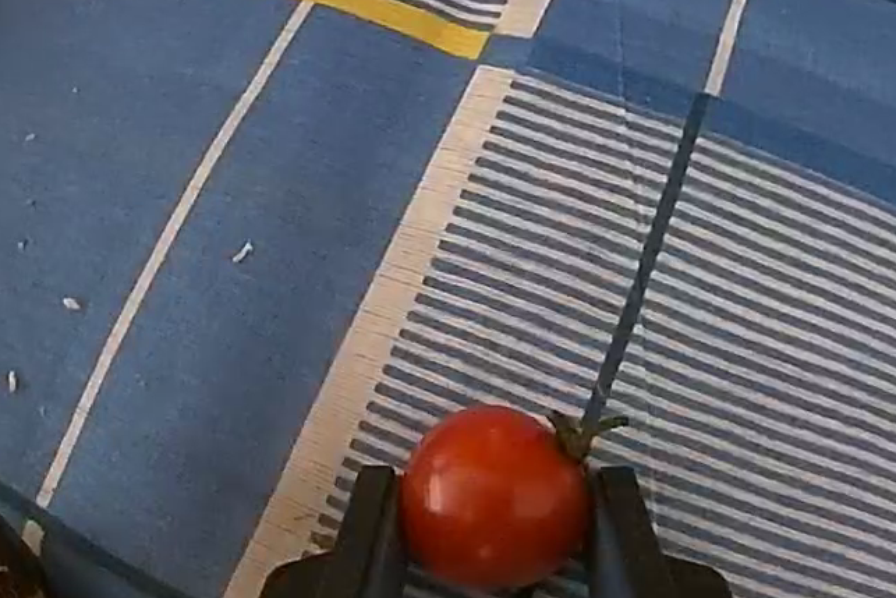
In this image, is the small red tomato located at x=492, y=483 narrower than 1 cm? No
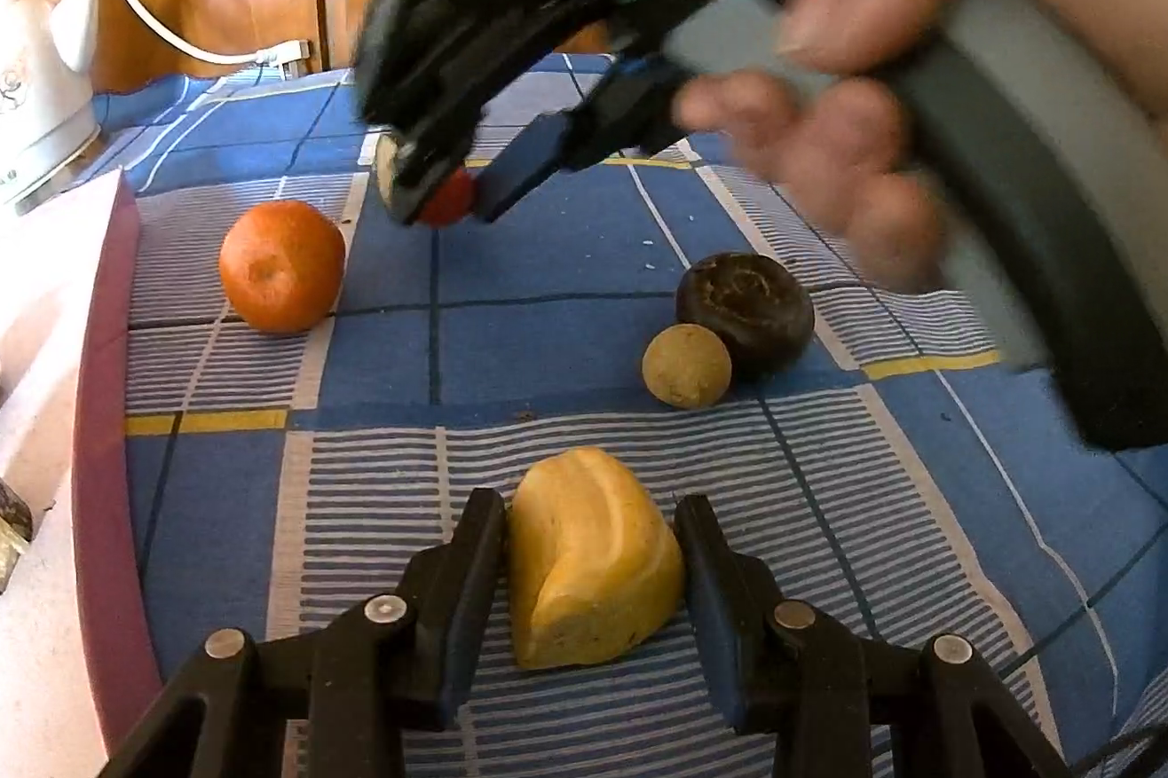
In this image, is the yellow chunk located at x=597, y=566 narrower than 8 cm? Yes
